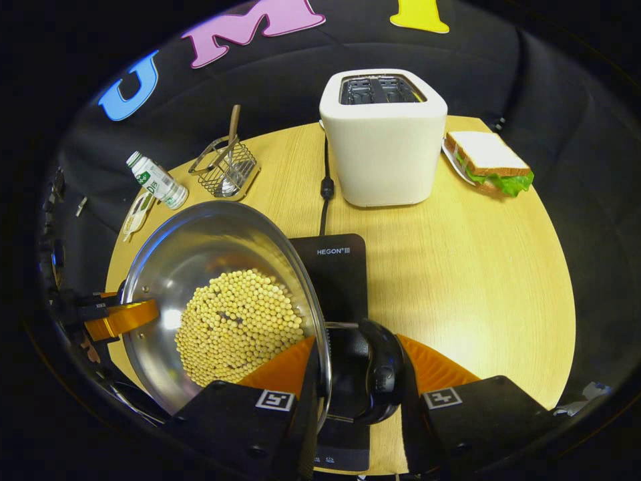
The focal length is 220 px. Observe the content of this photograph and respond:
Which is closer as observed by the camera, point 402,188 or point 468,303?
point 468,303

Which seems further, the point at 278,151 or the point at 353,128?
the point at 278,151

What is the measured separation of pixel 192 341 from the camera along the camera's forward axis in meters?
0.193

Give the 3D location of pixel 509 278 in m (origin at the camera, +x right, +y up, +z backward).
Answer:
(0.219, -0.051, -0.176)

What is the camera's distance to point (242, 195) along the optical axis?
0.372 m

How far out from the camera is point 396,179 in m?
0.215

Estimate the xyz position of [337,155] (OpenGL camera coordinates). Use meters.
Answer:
(0.015, 0.098, -0.203)

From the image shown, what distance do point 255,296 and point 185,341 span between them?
0.125 meters

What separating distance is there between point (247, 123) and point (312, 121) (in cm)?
20.4

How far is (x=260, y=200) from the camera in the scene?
360mm

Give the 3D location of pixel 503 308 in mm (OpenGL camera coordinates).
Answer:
(200, -88, -163)

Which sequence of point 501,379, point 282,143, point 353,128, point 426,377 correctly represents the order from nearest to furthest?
point 501,379
point 426,377
point 353,128
point 282,143

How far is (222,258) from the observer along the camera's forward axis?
0.215m

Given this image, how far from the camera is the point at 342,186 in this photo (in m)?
0.257

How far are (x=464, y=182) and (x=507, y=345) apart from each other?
0.259 meters

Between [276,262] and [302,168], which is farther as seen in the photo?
[302,168]

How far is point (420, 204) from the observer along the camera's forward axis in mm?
260

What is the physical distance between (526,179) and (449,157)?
12.5 centimetres

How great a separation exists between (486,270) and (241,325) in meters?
0.277

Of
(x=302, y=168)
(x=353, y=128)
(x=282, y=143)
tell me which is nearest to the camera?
(x=353, y=128)

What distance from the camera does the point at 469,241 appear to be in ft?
0.706

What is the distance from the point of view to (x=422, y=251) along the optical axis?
229 mm

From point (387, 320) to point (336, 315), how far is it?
0.205 feet
